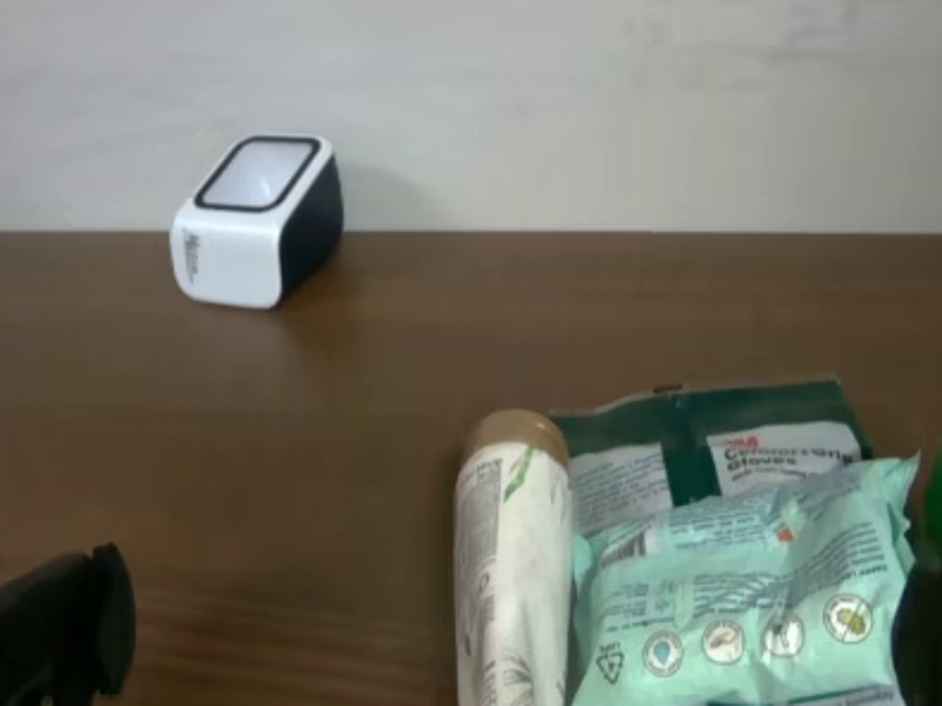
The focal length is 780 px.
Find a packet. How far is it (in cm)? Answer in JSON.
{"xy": [740, 592], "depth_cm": 23.7}
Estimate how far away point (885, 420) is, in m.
0.392
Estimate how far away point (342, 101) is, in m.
0.602
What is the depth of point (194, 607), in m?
0.313
